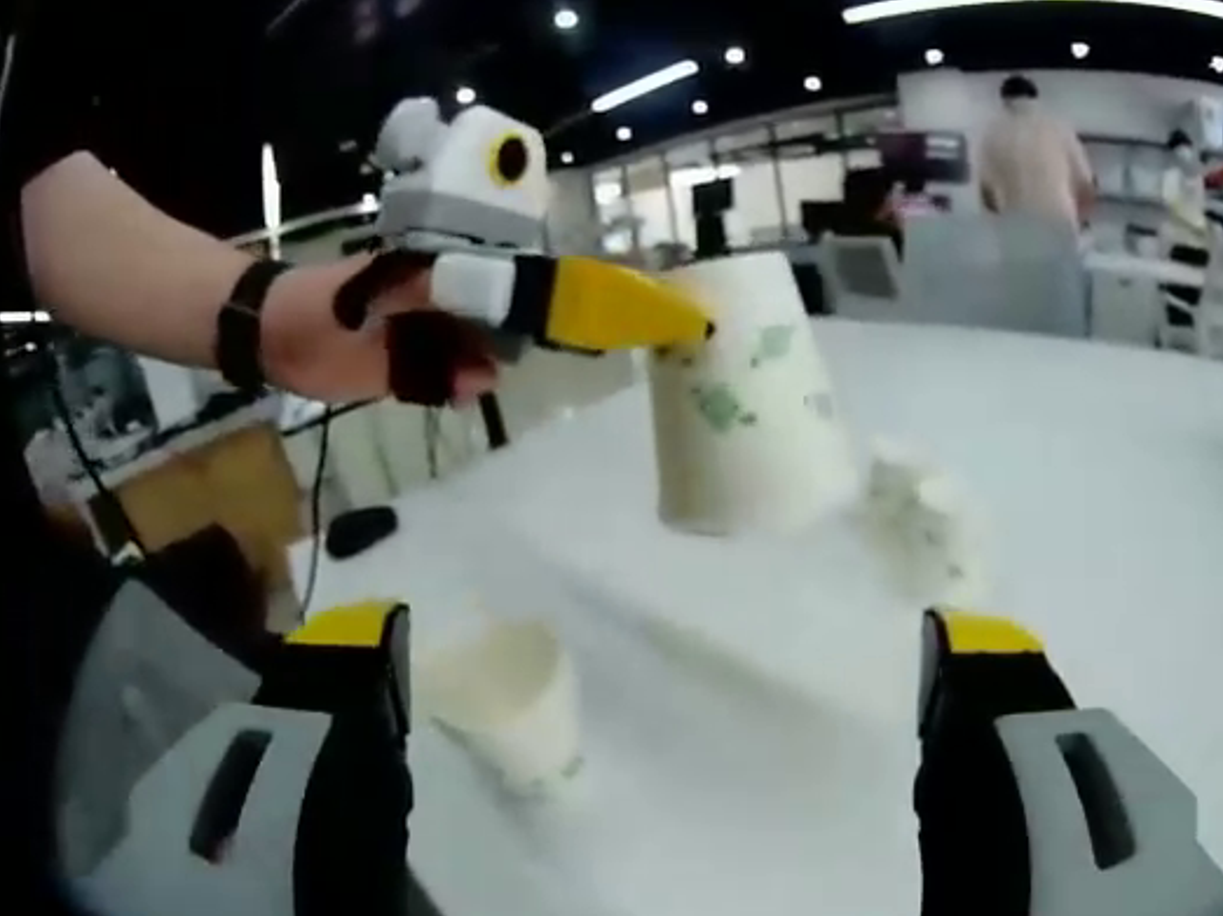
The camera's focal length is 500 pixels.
Prompt: Along its longest axis, how long is the paper cup at pixel (753, 443)? Report lengths in cm. Round it. Just the number.
Response: 8

Prompt: The paper cup at pixel (753, 443) — how wide is it in reality? Report lengths in cm. Round it. Just the number.
Response: 6

